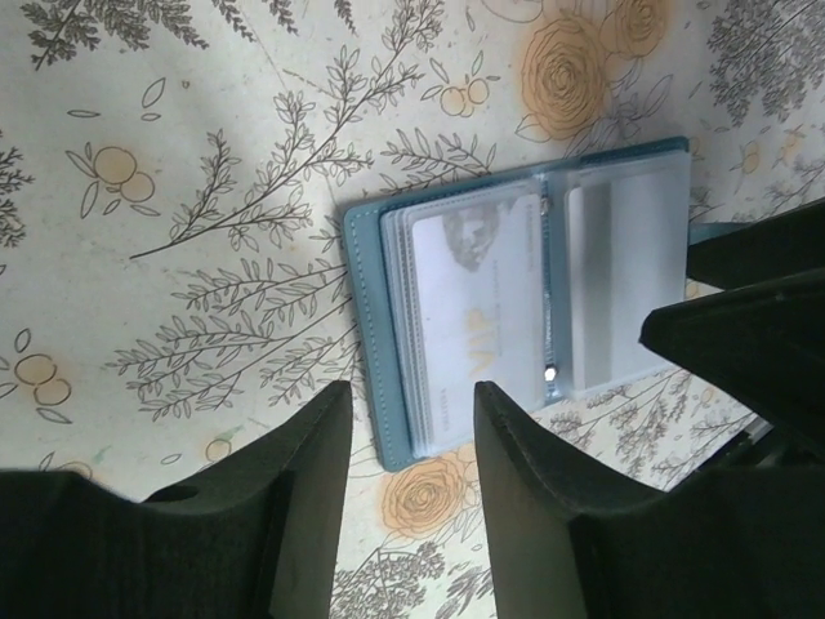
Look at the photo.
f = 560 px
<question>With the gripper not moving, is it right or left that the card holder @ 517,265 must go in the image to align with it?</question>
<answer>left</answer>
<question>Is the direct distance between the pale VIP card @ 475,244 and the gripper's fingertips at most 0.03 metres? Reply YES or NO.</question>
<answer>NO</answer>
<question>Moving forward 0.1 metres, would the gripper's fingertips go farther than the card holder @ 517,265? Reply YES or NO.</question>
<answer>YES</answer>
